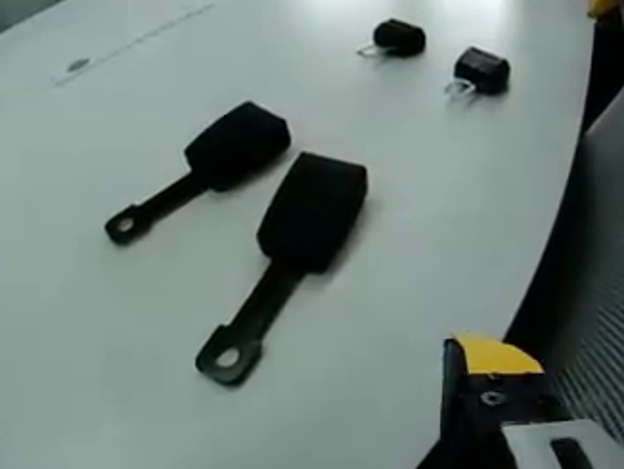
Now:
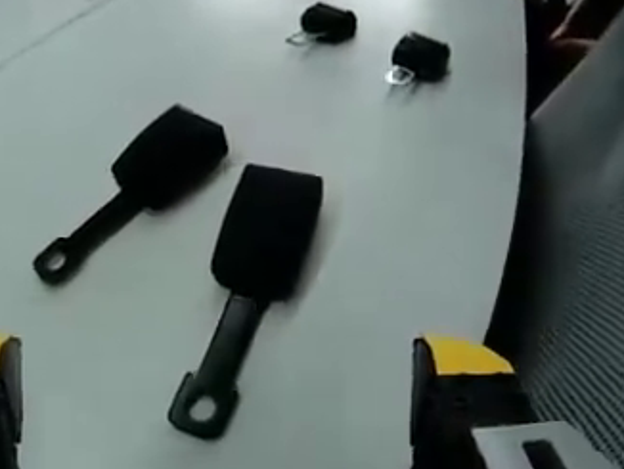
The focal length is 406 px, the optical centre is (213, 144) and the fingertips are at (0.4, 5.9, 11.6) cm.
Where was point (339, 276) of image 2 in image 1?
[379, 256]
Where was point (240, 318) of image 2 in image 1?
[276, 283]
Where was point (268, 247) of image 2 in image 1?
[311, 224]
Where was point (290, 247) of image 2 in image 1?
[332, 227]
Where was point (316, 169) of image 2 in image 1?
[362, 161]
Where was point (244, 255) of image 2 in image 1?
[287, 229]
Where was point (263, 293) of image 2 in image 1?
[301, 264]
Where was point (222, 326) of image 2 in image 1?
[259, 288]
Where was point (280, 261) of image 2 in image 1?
[321, 237]
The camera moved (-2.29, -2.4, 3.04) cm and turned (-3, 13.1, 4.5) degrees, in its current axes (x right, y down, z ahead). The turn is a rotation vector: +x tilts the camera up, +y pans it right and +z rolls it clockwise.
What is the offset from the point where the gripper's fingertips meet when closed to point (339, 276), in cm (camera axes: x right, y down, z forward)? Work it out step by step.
Same point in image 1: (379, 256)
Lens distortion: too large to triangulate
Depth by eye ≈ 21.5 cm
Right of the camera ≈ 7.2 cm
Down from the camera ≈ 7.5 cm
Offset = (right, down, depth) - fingertips = (7.2, 7.5, 21.5) - (0.4, 5.9, 11.6) = (6.8, 1.6, 9.9) cm
Between the fingers? no
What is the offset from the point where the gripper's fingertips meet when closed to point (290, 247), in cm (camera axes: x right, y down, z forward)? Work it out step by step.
Same point in image 1: (332, 227)
Lens distortion: small
With the camera's turn undone = (332, 227) rotated by (3, -13.1, -4.5) degrees = (240, 197)
Parallax in x = 240 - 290 = -50 px
Pixels from centre = 240 - 213 = 27 px
Depth = (focal length · move right - pixels from centre · move ahead) / parallax = (406 · (-2.29) - 27 · 3.04) / (-50) = (-929.74 - 82.08) / (-50) = -1011.82 / (-50) = 20.2 cm
Right of the camera ≈ 4.0 cm
Down from the camera ≈ 5.3 cm
Offset = (right, down, depth) - fingertips = (4.0, 5.3, 20.2) - (0.4, 5.9, 11.6) = (3.6, -0.6, 8.6) cm
Between the fingers? no
